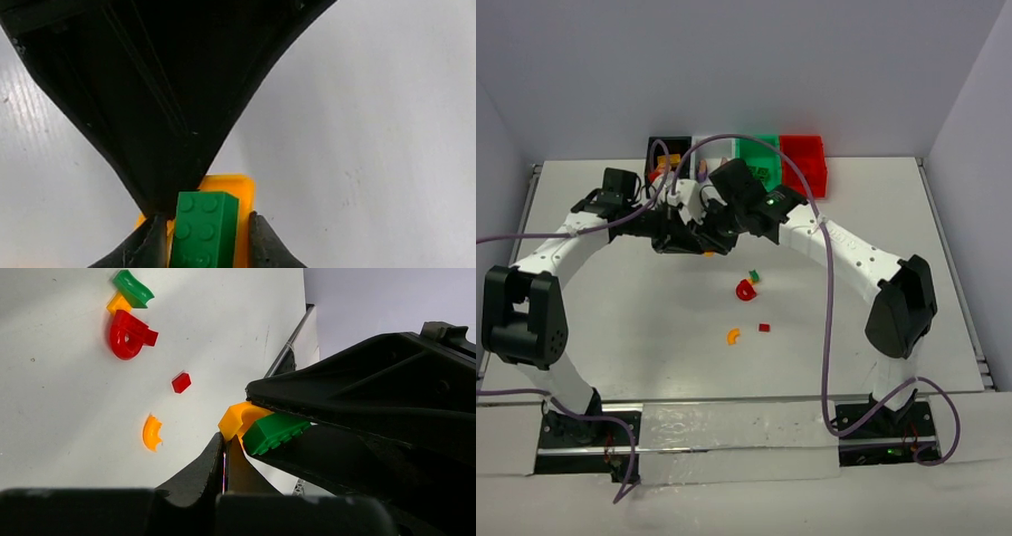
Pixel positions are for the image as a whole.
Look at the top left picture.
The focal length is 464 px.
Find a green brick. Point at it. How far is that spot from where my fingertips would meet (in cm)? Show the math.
Where the fingertips would meet: at (206, 225), depth ≈ 14.9 cm
Green brick: at (201, 247), depth ≈ 13.0 cm
Forward = object depth − fingertip depth = 13.0 − 14.9 = -1.9 cm
Right of the fingertips ≈ -0.1 cm
Down from the fingertips ≈ 0.4 cm
Total distance = √(forward² + right² + down²) = √((-1.9)² + (-0.1)² + 0.4²) = 1.9 cm
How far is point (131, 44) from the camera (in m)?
0.109
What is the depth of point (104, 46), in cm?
11.3
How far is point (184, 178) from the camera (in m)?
0.142
